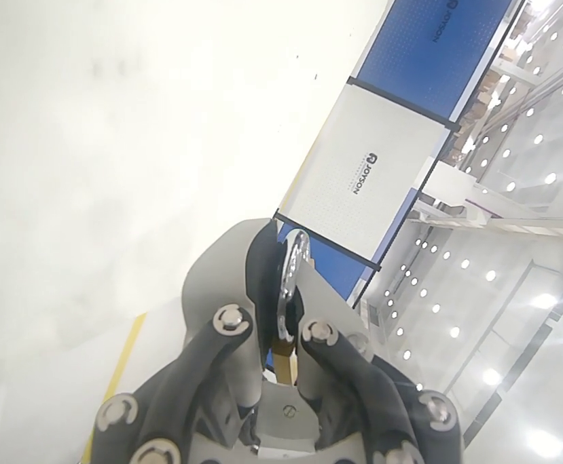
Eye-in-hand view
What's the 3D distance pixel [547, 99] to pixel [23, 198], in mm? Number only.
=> 7510
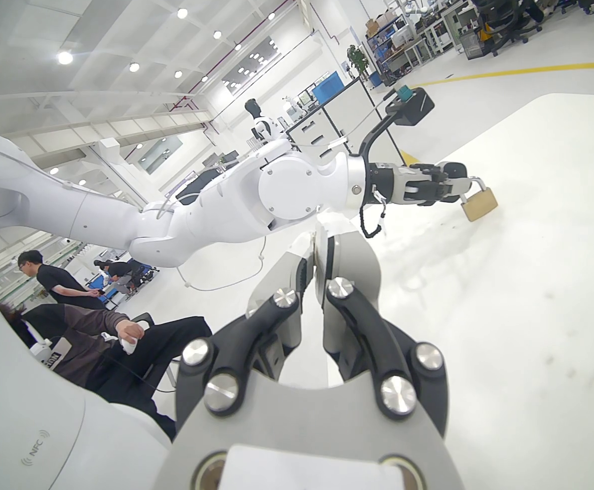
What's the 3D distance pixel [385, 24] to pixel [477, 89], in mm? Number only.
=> 3678
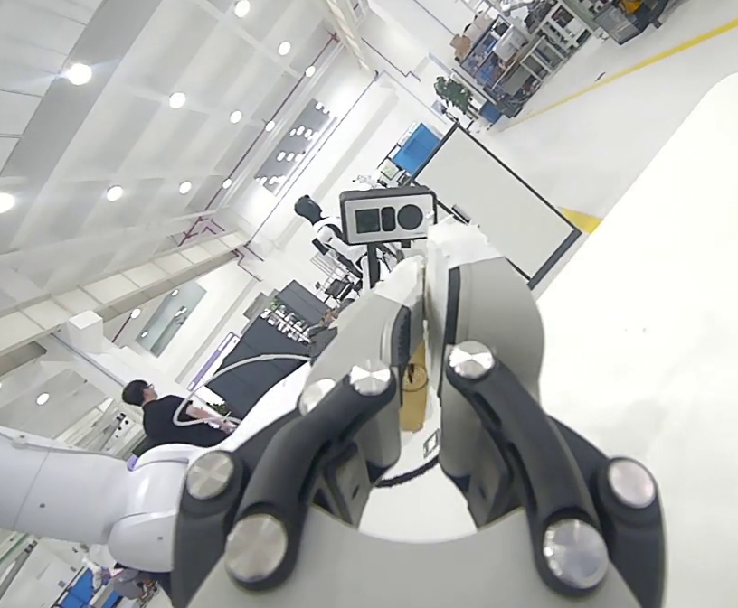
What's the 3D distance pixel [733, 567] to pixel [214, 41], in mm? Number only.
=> 5901
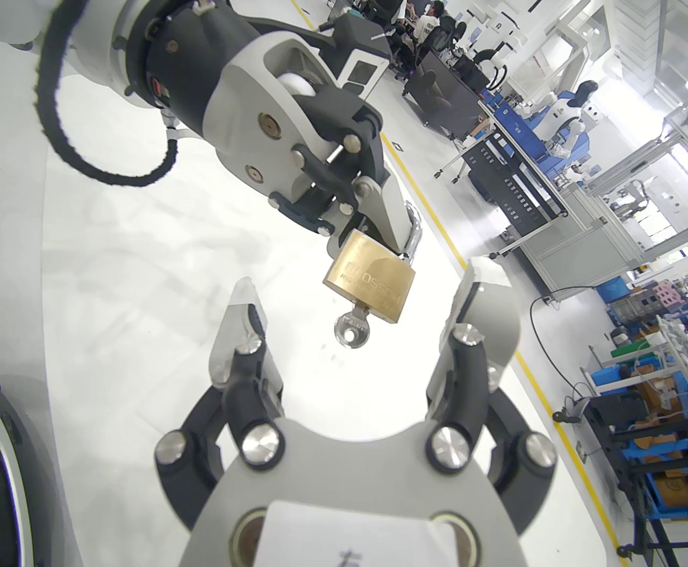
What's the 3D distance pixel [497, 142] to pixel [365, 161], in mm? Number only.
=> 2961
